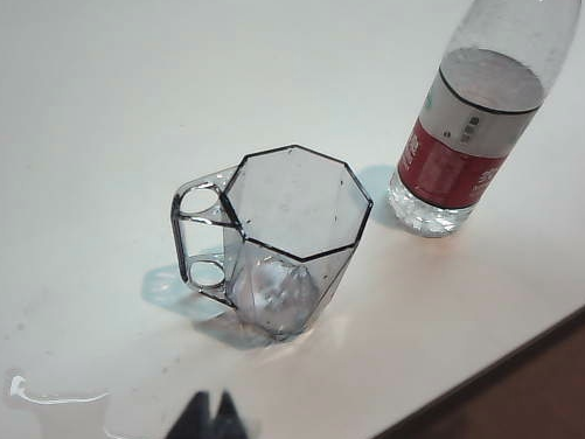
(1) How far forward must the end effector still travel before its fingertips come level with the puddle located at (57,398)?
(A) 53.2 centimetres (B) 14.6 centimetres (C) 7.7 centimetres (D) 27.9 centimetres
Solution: B
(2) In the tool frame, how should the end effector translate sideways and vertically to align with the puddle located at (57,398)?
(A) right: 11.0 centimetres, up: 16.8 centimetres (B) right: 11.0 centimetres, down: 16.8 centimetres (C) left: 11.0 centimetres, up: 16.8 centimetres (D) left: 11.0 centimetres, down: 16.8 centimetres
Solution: D
